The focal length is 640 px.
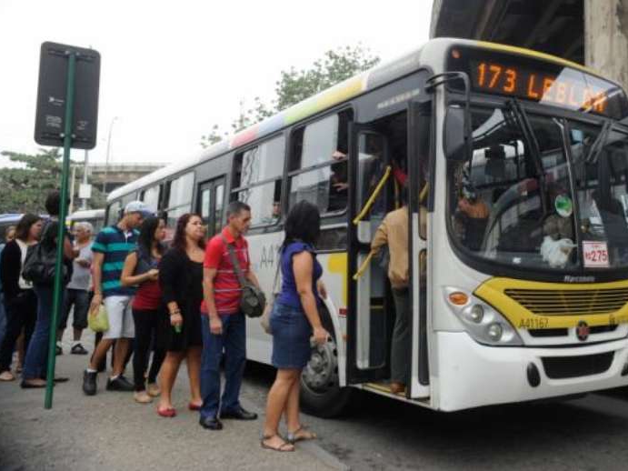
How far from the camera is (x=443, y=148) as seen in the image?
4.26 meters

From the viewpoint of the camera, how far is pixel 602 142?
500cm

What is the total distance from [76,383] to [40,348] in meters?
0.58

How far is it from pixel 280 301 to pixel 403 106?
68.0 inches

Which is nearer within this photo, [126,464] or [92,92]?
[126,464]

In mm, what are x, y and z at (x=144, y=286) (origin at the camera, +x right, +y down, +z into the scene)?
(-1554, 470, 5839)

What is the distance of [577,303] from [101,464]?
3407 millimetres

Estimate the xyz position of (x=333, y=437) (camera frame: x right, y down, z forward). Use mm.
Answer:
(153, 1617, 5089)

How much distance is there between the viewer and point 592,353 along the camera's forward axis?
4.50 metres

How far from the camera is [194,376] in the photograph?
5.64 m

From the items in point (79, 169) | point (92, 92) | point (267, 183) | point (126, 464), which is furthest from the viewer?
point (79, 169)

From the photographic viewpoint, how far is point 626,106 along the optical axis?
5.39 metres

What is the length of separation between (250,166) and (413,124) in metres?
3.12

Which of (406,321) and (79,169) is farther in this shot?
(79,169)

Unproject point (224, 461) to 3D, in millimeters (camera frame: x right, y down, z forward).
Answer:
(-583, 1480, 4178)

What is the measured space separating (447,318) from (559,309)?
855mm

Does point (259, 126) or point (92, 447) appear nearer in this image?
point (92, 447)

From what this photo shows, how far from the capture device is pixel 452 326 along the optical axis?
416cm

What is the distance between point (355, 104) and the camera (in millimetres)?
5395

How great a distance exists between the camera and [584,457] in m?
4.55

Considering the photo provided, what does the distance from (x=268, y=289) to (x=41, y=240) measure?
7.66 feet

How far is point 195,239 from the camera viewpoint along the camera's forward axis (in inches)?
214

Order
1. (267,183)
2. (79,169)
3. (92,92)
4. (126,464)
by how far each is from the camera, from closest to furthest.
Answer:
(126,464) < (92,92) < (267,183) < (79,169)
